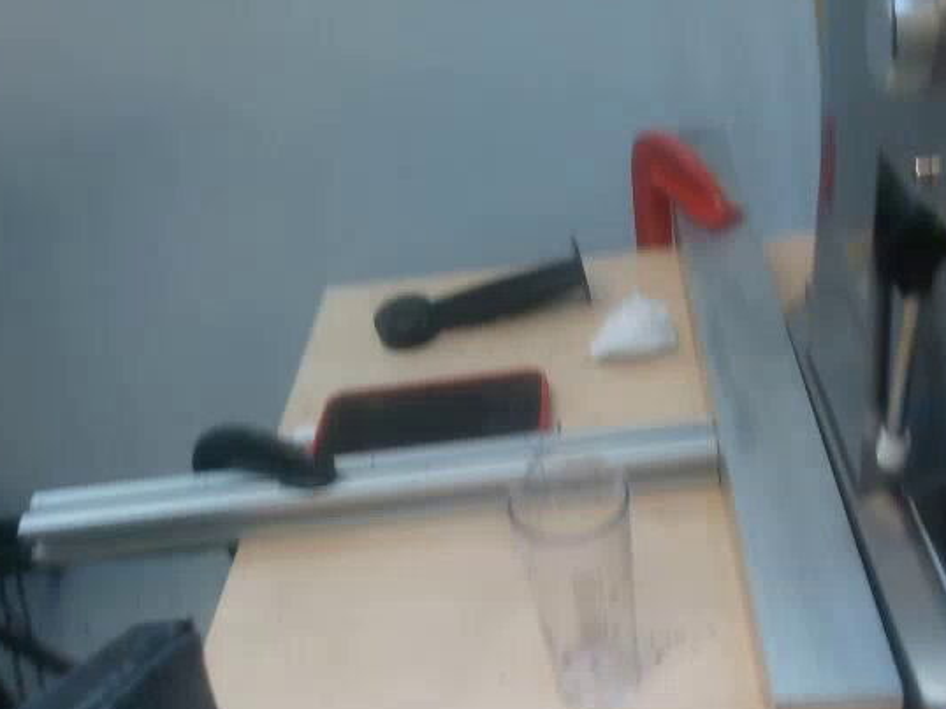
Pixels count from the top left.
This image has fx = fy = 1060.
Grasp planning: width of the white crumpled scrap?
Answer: 5.0 centimetres.
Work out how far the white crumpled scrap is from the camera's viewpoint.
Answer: 70.0 centimetres.
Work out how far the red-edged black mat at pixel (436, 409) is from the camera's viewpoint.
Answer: 66.9 centimetres.
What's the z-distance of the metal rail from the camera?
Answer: 60.3 centimetres.
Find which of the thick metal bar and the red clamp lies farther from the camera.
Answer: The red clamp.
